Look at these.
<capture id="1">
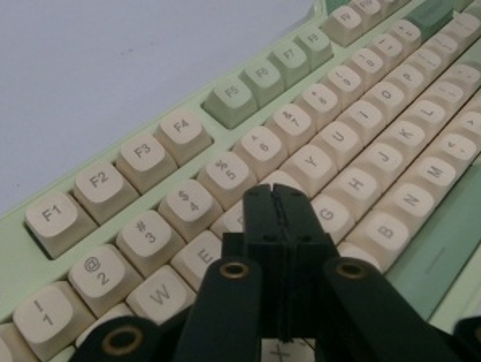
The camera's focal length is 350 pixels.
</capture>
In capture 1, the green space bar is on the right.
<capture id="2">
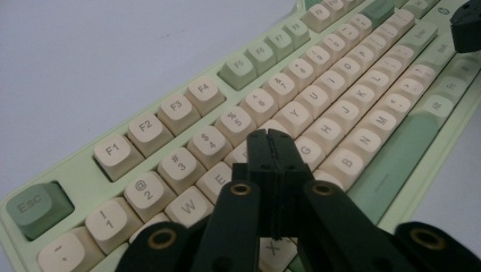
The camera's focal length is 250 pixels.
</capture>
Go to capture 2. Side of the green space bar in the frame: right.
